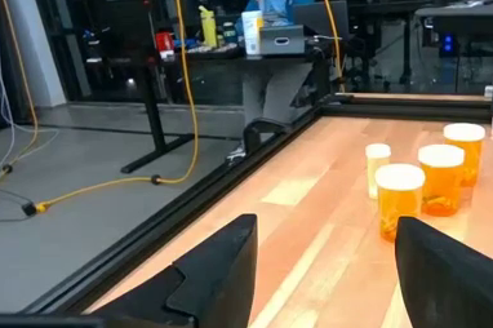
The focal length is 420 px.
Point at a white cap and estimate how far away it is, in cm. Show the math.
Location: (400, 177)
Edge pixels: (376, 177), (425, 177)
Apparent span = 425 - 376 = 49 px
Actual span ~ 4.5 cm
Distance = focal length * actual span / apparent span = 420 * 4.5 / 49 = 38.6 cm
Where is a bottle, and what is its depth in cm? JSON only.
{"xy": [208, 22], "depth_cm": 239.5}
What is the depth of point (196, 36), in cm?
255.9
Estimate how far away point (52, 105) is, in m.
4.490
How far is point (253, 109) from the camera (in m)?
2.779
